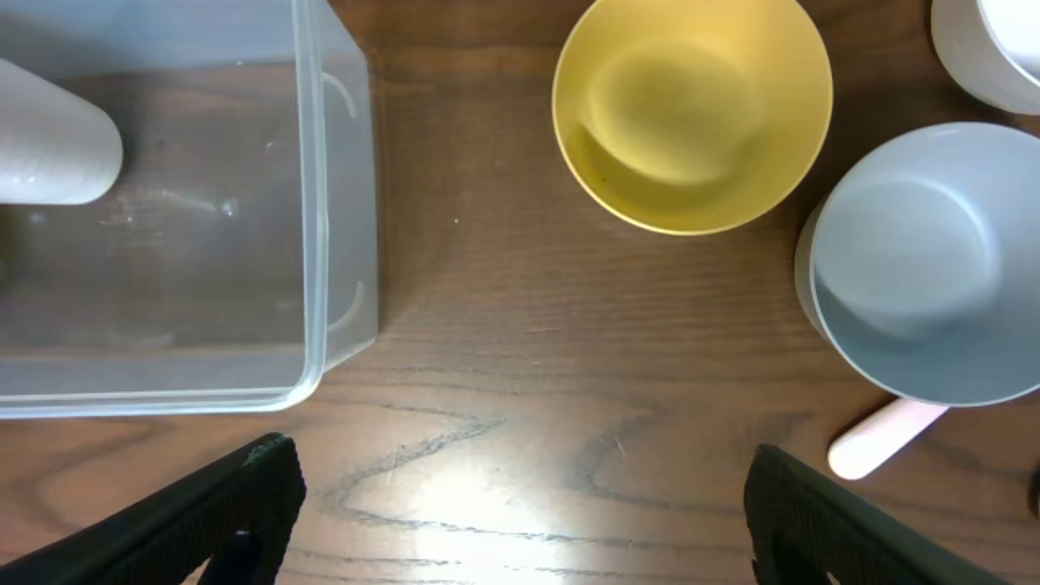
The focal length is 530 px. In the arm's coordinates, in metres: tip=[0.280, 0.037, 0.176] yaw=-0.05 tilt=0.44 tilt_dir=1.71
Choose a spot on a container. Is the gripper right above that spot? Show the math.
Container: at (189, 285)
Spot straight below the gripper: (546, 357)
Gap right in the image ≈ -0.202 m
Gap up in the image ≈ 0.037 m
Image right, in the arm's axes = (cos(yaw), sin(yaw)) = (cos(-0.05), sin(-0.05)) = (0.999, -0.050)
Image up, in the arm's axes = (-sin(yaw), cos(yaw)) = (0.050, 0.999)
Move = gap right × image right + gap up × image up = -0.202 × (0.999, -0.050) + 0.037 × (0.050, 0.999) = (-0.200, 0.047) m
New position = tip + move = (0.280, 0.037) + (-0.200, 0.047) = (0.080, 0.084) m
Distance to move = √((-0.200)² + 0.047²) = 0.205 m
Lined up (within 0.02 m)? 0.205 ≥ 0.02, so no
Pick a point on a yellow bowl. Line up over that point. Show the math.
Yellow bowl: at (694, 86)
Spot straight below the gripper: (546, 357)
Gap right in the image ≈ 0.075 m
Gap up in the image ≈ 0.141 m
Image right, in the arm's axes = (cos(yaw), sin(yaw)) = (cos(-0.05), sin(-0.05)) = (0.999, -0.050)
Image up, in the arm's axes = (-sin(yaw), cos(yaw)) = (0.050, 0.999)
Move = gap right × image right + gap up × image up = 0.075 × (0.999, -0.050) + 0.141 × (0.050, 0.999) = (0.082, 0.137) m
New position = tip + move = (0.280, 0.037) + (0.082, 0.137) = (0.362, 0.174) m
Distance to move = √(0.082² + 0.137²) = 0.160 m
Already lined up (within 0.02 m)? 0.160 ≥ 0.02, so no
